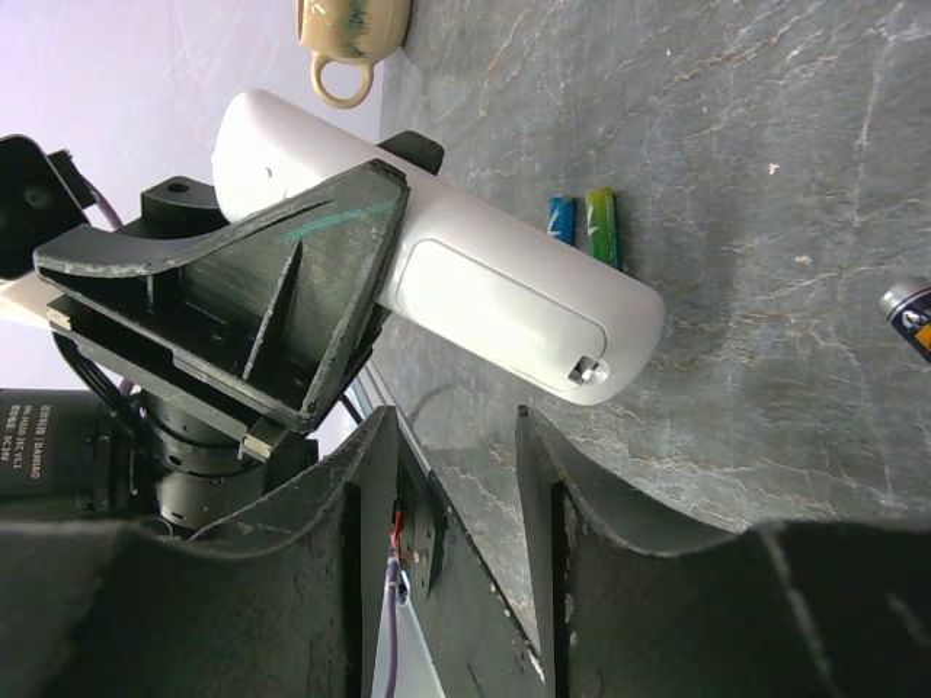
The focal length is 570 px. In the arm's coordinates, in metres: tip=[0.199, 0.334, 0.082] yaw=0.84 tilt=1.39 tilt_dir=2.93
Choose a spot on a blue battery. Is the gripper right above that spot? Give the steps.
Blue battery: at (557, 204)
Where the gripper would land: (681, 418)
Gap right in the image: about -0.050 m
Gap up in the image: about 0.088 m
Image right, in the arm's axes = (cos(yaw), sin(yaw)) = (cos(0.84), sin(0.84)) = (0.667, 0.745)
Image up, in the arm's axes = (-sin(yaw), cos(yaw)) = (-0.745, 0.667)
Move = gap right * image right + gap up * image up = -0.050 * (0.667, 0.745) + 0.088 * (-0.745, 0.667) = (-0.099, 0.021) m
Goal = tip + move = (0.199, 0.334) + (-0.099, 0.021) = (0.100, 0.355) m
Distance to move = sqrt((-0.099)^2 + 0.021^2) = 0.101 m
Lined up (within 0.02 m)? 0.101 >= 0.02, so no
